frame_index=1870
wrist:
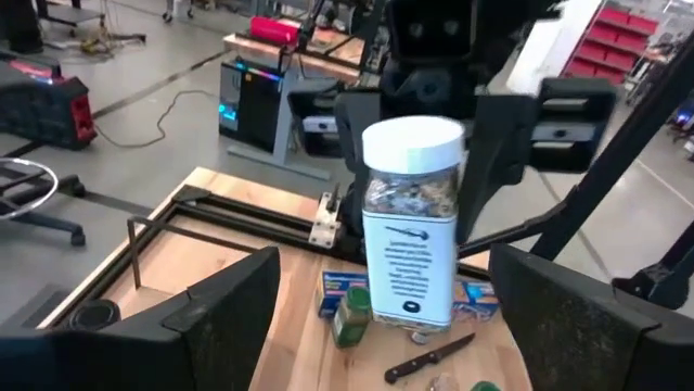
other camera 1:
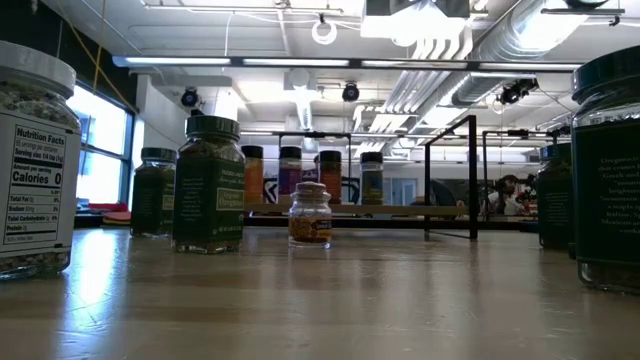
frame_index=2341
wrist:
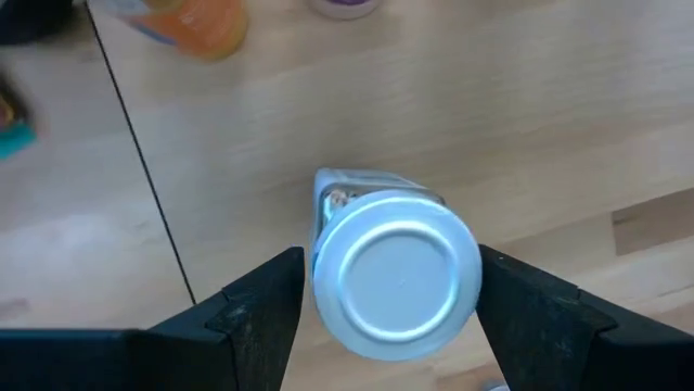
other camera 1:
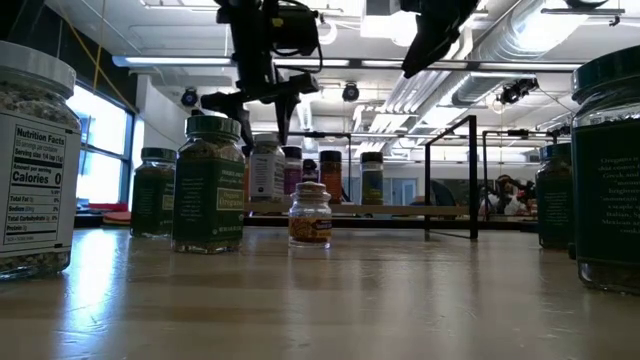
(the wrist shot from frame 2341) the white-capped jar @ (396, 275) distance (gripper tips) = 0.021 m.
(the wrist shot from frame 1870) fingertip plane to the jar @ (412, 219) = 0.041 m.
